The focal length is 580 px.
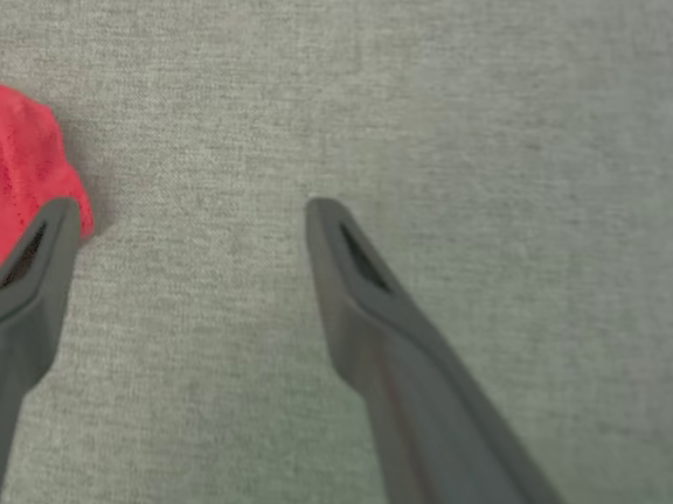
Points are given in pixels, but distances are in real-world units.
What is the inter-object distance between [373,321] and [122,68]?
11.5cm

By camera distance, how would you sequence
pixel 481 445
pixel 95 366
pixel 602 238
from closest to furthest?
pixel 481 445
pixel 95 366
pixel 602 238

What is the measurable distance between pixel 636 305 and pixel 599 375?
20mm

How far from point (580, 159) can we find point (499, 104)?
2.4cm

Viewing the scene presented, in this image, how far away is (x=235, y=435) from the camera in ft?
0.479

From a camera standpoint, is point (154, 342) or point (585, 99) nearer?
point (154, 342)

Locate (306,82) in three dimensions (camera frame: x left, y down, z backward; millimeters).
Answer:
(8, -48, -160)

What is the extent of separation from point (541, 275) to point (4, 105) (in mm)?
142

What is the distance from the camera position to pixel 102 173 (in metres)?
0.148

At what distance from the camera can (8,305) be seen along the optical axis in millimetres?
74

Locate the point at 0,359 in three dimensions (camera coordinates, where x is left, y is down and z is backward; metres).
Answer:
(0.043, 0.015, -0.069)

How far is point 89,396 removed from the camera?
0.464 feet

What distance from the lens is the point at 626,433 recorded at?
0.522ft

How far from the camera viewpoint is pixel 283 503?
0.146m

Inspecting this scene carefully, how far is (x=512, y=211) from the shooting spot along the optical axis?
162 mm

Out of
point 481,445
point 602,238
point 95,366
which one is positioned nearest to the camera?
point 481,445

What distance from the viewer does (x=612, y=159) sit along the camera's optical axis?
168mm

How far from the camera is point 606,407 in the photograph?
0.159 m

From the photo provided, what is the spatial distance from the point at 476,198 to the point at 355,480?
3.01 inches

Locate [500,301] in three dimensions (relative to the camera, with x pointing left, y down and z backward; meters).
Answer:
(-0.039, 0.012, -0.158)

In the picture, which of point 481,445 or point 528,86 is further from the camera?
point 528,86

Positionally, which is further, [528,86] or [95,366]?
[528,86]

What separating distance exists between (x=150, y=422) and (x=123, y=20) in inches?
4.56
